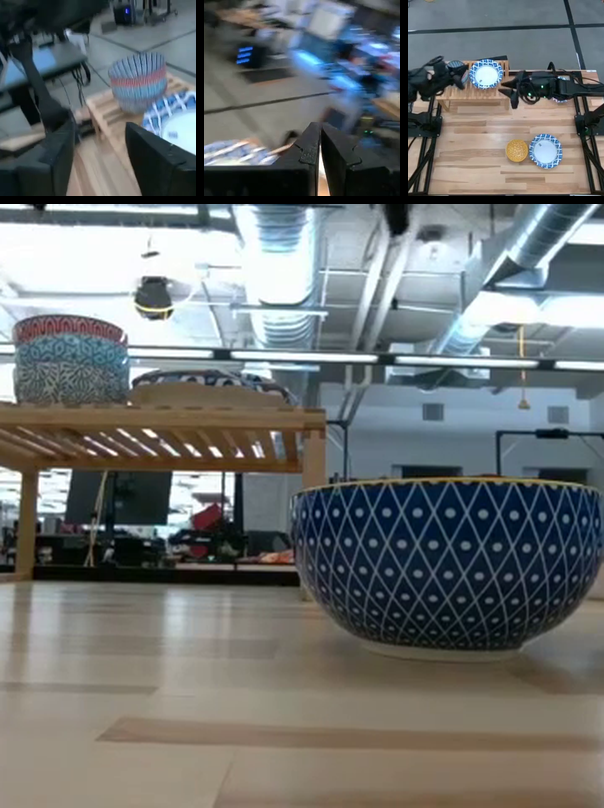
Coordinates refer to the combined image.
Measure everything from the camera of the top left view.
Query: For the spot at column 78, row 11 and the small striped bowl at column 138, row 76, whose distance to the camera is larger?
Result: the small striped bowl at column 138, row 76
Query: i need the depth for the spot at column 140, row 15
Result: 4248 millimetres
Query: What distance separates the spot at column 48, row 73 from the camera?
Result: 833 millimetres
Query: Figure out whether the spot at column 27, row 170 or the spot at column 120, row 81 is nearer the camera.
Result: the spot at column 27, row 170
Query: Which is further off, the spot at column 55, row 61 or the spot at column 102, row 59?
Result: the spot at column 102, row 59
